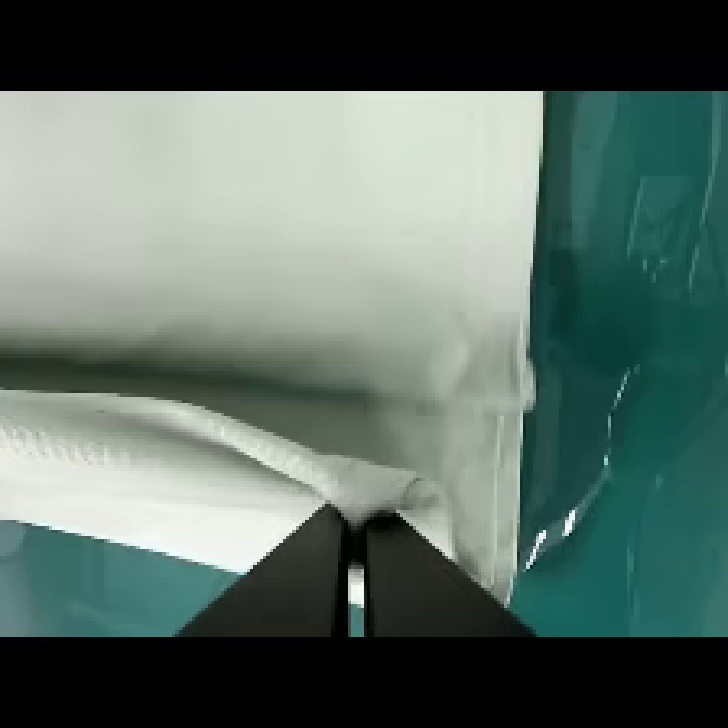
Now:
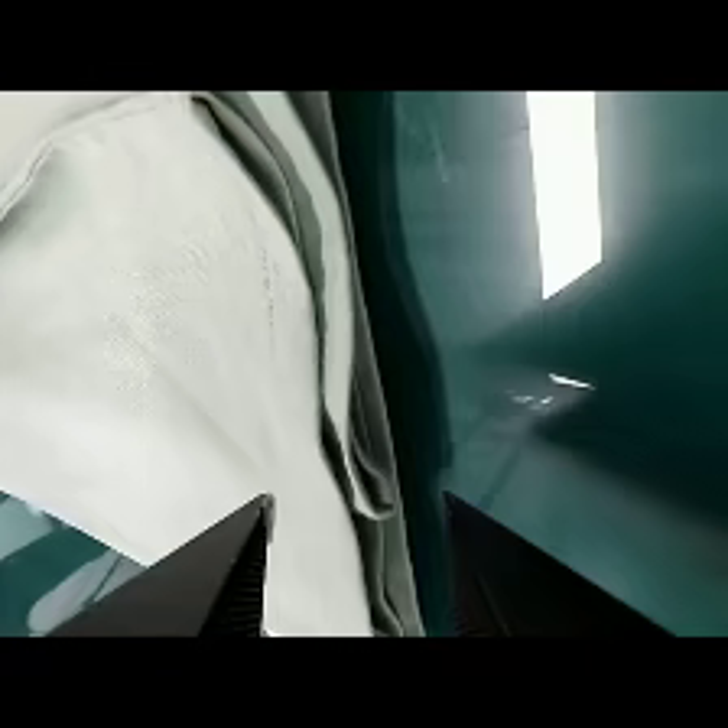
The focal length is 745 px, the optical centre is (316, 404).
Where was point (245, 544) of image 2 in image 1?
on the gripper
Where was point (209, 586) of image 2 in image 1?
on the gripper
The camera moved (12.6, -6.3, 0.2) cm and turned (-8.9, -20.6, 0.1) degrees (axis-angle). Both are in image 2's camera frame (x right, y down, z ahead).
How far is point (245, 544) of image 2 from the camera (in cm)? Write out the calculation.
In image 1: it moves with the camera, so can't triangulate
Estimated depth ~ 14.0 cm
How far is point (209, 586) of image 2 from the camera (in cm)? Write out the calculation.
In image 1: it moves with the camera, so can't triangulate
Estimated depth ~ 12.2 cm
